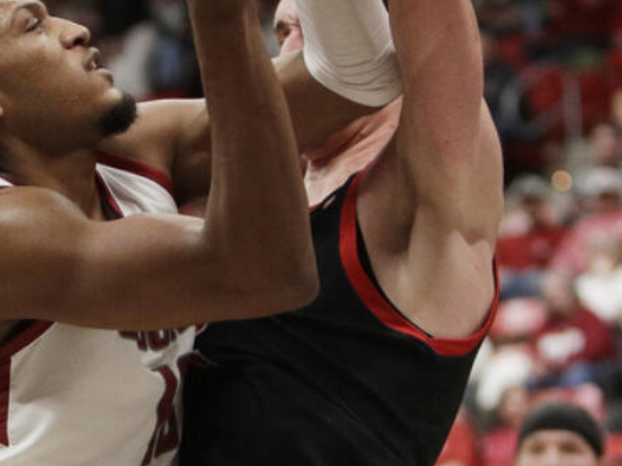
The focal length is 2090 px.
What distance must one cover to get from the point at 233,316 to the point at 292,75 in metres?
0.69

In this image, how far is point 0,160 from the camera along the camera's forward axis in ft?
10.4

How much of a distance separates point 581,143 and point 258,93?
10.7 meters

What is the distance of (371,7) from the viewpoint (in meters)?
3.31

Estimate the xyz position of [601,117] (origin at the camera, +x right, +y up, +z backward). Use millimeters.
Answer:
(1847, 741, -13494)

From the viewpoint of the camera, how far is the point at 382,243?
3282 mm

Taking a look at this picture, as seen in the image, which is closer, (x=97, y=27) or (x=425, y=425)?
(x=425, y=425)

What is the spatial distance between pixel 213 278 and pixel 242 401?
1.63 ft

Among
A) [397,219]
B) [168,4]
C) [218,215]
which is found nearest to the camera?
[218,215]

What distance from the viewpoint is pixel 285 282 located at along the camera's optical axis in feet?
9.26

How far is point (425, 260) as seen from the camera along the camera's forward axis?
3259 mm

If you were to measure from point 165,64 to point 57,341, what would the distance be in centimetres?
1136

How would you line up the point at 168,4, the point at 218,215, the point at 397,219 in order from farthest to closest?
the point at 168,4, the point at 397,219, the point at 218,215

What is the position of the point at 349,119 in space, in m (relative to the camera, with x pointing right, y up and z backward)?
(0.06, 0.19, -3.44)

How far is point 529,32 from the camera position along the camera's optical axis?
1418cm

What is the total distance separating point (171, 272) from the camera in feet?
9.30

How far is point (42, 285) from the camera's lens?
2896 mm

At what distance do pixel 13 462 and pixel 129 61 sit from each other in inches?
465

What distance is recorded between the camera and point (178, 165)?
11.6 ft

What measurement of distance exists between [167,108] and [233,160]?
836 millimetres

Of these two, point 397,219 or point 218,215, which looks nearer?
point 218,215

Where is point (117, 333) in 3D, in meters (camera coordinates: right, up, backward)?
(-0.29, -0.15, -3.11)

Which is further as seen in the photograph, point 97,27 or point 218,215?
point 97,27
